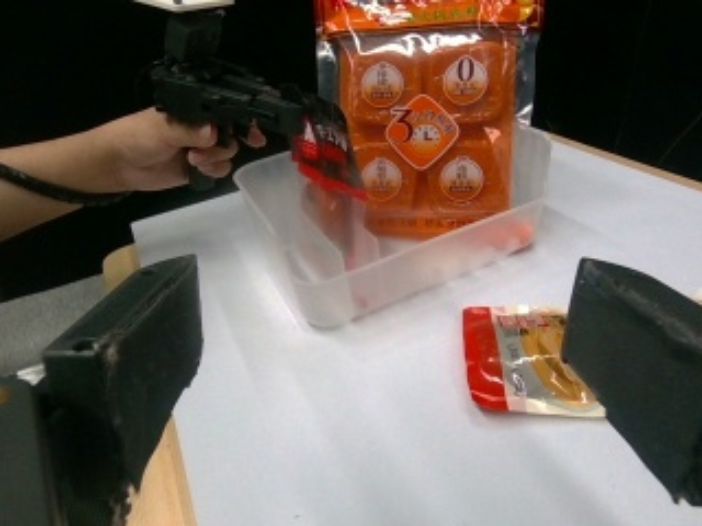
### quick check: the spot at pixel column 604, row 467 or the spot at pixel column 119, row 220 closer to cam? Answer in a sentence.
The spot at pixel column 604, row 467 is closer.

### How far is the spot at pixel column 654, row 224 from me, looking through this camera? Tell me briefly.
Roughly 42.0 cm from the viewpoint.

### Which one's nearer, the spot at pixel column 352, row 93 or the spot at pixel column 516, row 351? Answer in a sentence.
The spot at pixel column 516, row 351 is the nearer one.

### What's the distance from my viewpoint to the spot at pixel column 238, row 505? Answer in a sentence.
The spot at pixel column 238, row 505 sits about 25.3 cm away.

